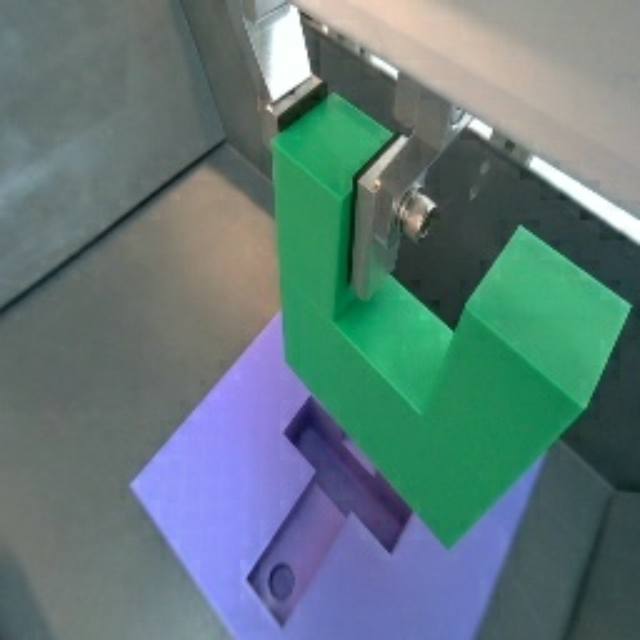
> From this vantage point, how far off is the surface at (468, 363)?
The depth is 10.9 centimeters.
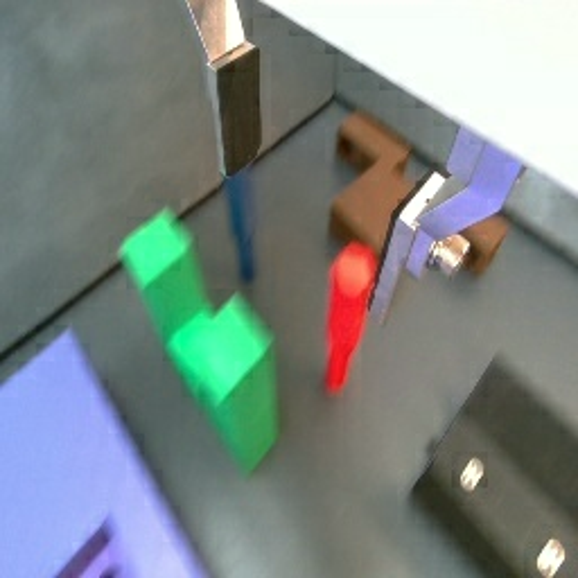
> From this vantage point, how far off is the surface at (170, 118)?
The depth is 34.3 centimeters.
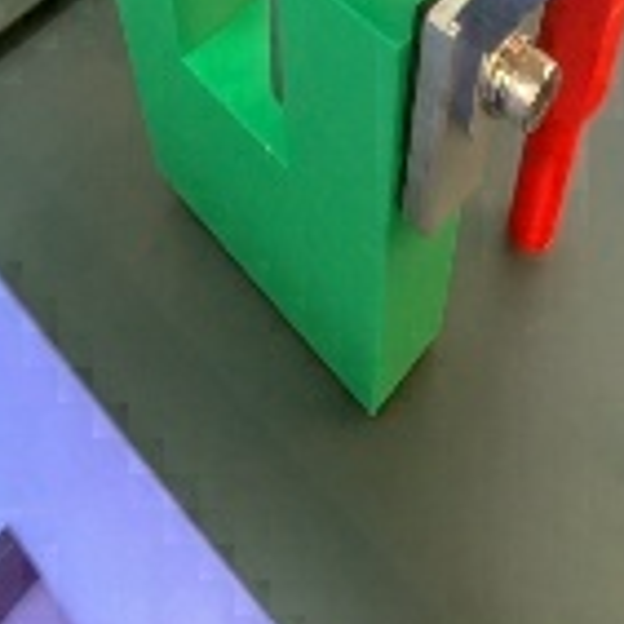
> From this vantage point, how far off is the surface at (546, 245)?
The depth is 22.0 centimeters.
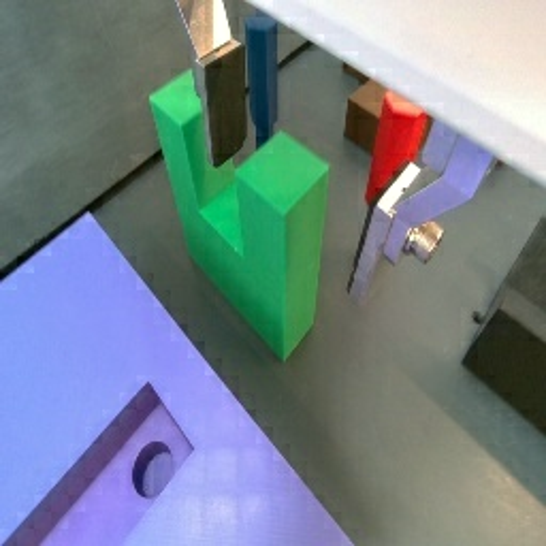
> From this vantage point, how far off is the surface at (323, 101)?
The depth is 34.8 centimeters.
